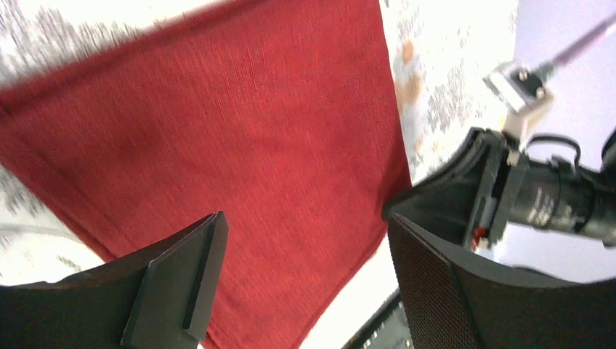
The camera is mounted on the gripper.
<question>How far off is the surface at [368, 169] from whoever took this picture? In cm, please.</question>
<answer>29.5 cm from the camera.</answer>
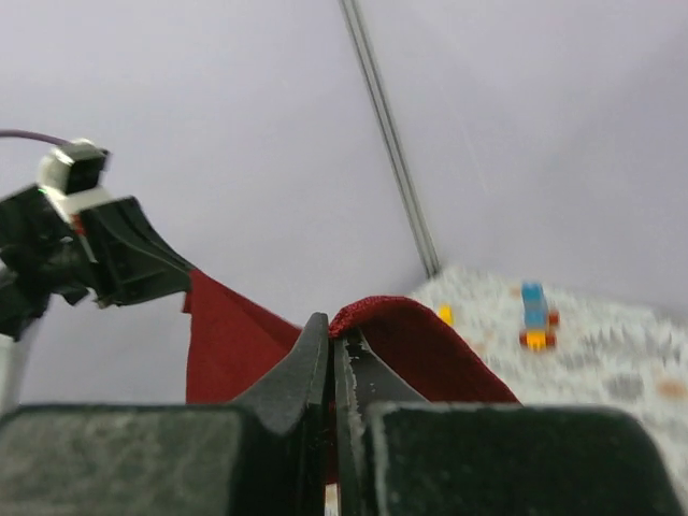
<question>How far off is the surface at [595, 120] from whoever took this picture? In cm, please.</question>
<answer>76.4 cm from the camera.</answer>
